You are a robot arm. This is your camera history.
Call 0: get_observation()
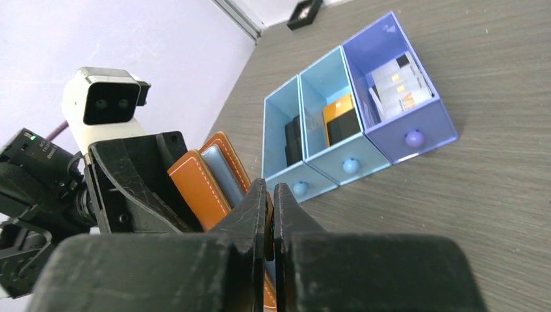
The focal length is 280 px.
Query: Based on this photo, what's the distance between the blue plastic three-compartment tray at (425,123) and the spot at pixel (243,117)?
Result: approximately 427 millimetres
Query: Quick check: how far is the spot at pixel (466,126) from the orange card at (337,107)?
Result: approximately 164 millimetres
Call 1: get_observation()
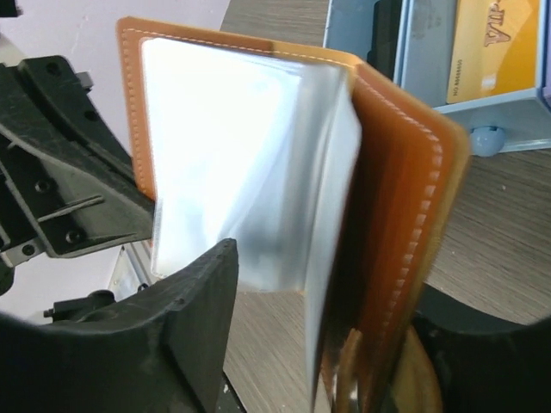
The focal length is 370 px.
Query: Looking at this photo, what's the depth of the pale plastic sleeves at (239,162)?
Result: approximately 135 millimetres
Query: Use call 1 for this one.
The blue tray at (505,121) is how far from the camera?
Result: approximately 185 millimetres
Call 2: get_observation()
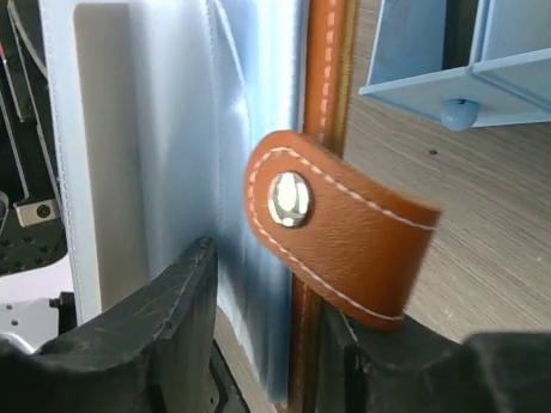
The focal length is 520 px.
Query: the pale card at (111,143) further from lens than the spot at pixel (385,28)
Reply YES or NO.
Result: NO
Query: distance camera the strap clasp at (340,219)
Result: approximately 85 millimetres
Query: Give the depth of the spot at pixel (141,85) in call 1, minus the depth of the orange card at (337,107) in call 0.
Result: -269 millimetres
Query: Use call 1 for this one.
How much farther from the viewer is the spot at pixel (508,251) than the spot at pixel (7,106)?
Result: approximately 29 millimetres
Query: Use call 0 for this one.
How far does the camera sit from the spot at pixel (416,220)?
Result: approximately 290 millimetres
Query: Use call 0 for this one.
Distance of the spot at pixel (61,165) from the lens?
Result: approximately 256 millimetres
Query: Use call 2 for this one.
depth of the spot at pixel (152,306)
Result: approximately 93 millimetres
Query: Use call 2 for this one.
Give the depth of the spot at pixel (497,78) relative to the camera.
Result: approximately 224 millimetres
